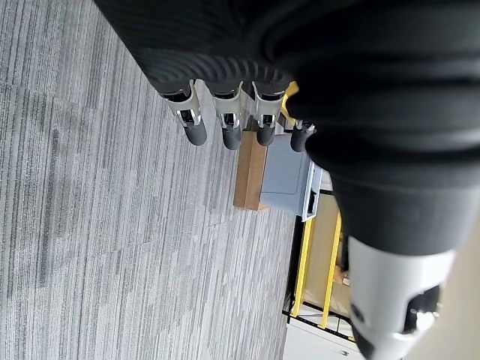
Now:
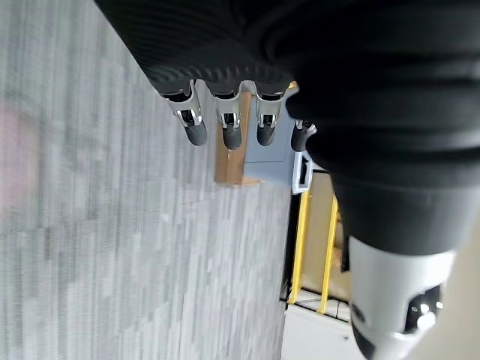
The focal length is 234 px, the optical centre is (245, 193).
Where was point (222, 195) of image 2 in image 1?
[238, 216]
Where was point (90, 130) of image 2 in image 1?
[152, 175]
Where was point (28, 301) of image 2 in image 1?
[102, 307]
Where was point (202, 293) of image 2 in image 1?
[218, 303]
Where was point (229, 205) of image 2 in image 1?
[244, 225]
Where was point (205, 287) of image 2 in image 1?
[221, 298]
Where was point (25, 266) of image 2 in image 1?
[103, 279]
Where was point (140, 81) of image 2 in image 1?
hidden
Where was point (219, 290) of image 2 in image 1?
[231, 301]
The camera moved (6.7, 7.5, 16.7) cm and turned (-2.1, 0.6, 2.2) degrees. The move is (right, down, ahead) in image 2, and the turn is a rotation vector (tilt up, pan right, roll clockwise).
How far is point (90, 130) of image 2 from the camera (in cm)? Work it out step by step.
Same point in image 1: (152, 175)
Lens distortion: small
With the camera's turn undone = (152, 175) rotated by (2.1, -0.6, -2.2) degrees = (148, 170)
Shift in x = 148 - 90 = 58 px
Pixels from centre = 148 - 245 = -97 px
Depth = (focal length * move right - pixels from centre * move ahead) / shift = (234 * 6.7 - (-97) * 16.7) / 58 = (1567.8 - (-1619.9)) / 58 = 3187.7 / 58 = 55.0 cm
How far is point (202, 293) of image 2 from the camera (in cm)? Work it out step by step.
Same point in image 1: (218, 303)
Lens distortion: small
With the camera's turn undone = (218, 303) rotated by (2.1, -0.6, -2.2) degrees = (220, 294)
Shift in x = 220 - 202 = 18 px
Pixels from centre = 220 - 245 = -25 px
Depth = (focal length * move right - pixels from centre * move ahead) / shift = (234 * 6.7 - (-25) * 16.7) / 18 = (1567.8 - (-417.5)) / 18 = 1985.3 / 18 = 110.3 cm
